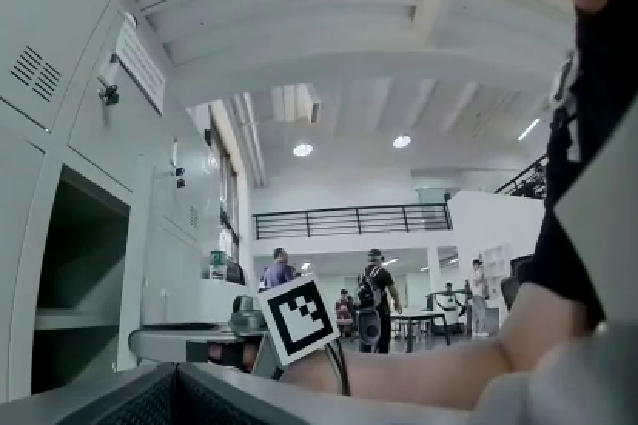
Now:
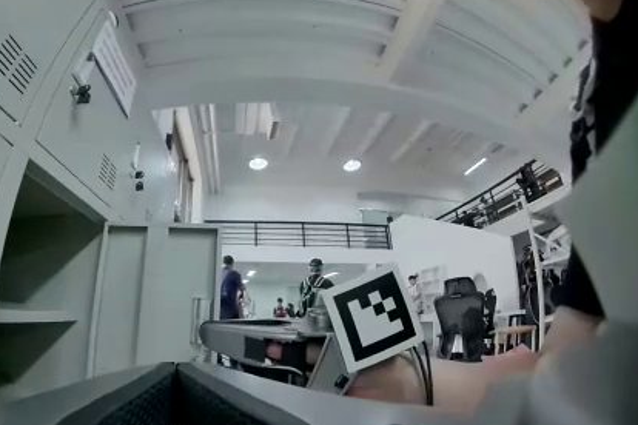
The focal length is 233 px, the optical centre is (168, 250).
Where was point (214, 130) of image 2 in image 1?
[253, 120]
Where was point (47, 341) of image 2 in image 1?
[95, 346]
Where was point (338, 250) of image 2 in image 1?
[395, 235]
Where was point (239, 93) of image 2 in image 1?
[271, 77]
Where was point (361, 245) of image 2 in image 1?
[420, 228]
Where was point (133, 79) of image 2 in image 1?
[161, 76]
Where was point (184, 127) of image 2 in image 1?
[221, 120]
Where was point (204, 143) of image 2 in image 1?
[244, 135]
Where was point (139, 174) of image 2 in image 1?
[179, 171]
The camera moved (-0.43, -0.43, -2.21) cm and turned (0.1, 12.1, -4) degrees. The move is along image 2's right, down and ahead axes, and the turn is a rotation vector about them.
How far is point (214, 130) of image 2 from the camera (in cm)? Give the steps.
In image 1: (253, 120)
Lens distortion: too large to triangulate
Depth: about 501.7 cm
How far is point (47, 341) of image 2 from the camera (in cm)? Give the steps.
In image 1: (95, 346)
Lens distortion: too large to triangulate
Depth: about 49.0 cm
